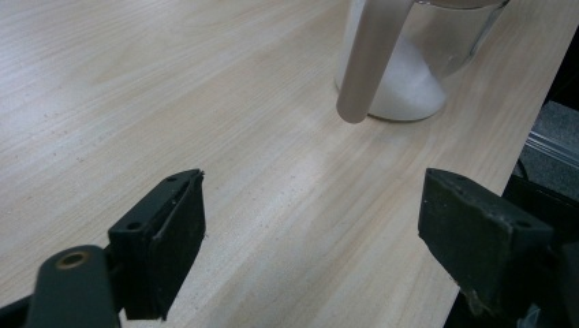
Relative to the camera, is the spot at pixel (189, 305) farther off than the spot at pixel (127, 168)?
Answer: no
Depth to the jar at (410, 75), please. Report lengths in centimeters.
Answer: 16.6 cm
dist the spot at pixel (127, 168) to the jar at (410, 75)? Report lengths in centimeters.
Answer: 16.3 cm
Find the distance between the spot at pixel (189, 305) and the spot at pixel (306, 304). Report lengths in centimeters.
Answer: 4.9 cm
